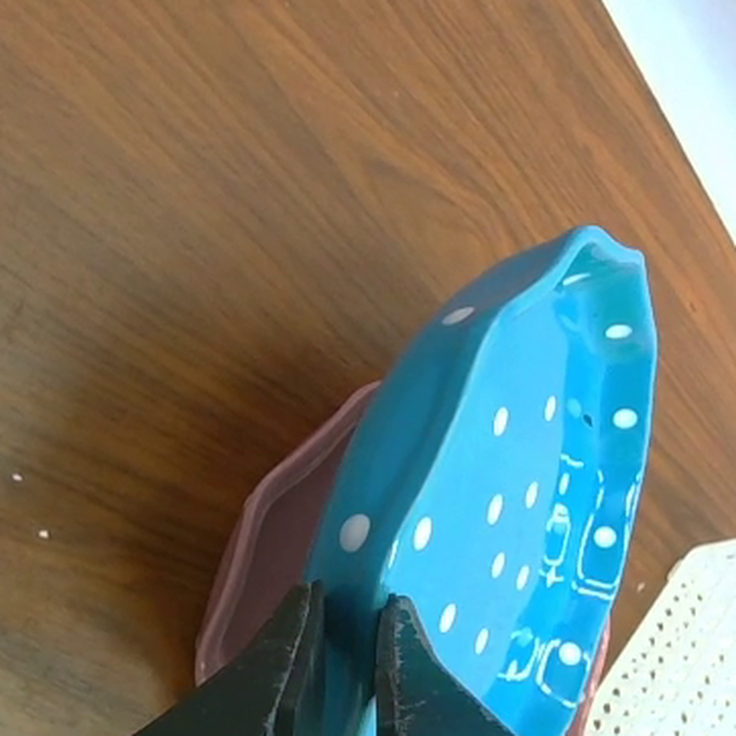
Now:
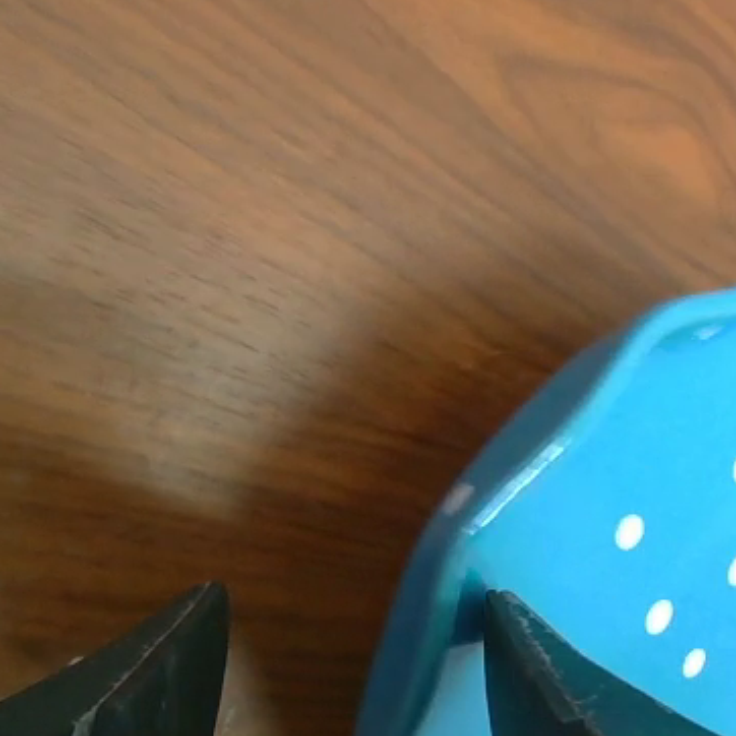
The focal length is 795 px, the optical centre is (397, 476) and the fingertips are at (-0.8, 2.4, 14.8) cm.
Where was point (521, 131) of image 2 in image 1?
[374, 207]
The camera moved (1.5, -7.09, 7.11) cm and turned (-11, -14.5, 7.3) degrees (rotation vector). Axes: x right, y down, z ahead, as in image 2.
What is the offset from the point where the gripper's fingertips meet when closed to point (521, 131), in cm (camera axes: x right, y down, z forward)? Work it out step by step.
Same point in image 1: (374, 207)
Lens distortion: small
With the camera's turn undone = (374, 207) rotated by (11, 14.5, -7.3) degrees = (537, 7)
Shift in y = 7 - 131 = -124 px
Pixels from centre = 7 - 476 = -469 px
Depth = (focal length * move down - pixels from centre * move ahead) / shift = (795 * (-7.09) - (-469) * 7.11) / (-124) = (-5636.55 - (-3334.59)) / (-124) = -2301.96 / (-124) = 18.6 cm
Right of the camera = (x - centre x) * depth / focal length = (521 - 397) * 18.6 / 795 = 2.9 cm
Down from the camera = (y - centre y) * depth / focal length = (131 - 476) * 18.6 / 795 = -8.1 cm
From the fingertips = (right, down, depth) - fingertips = (2.9, -8.1, 18.6) - (-0.8, 2.4, 14.8) = (3.7, -10.5, 3.8) cm
Would closing now pinch that exact spot? no
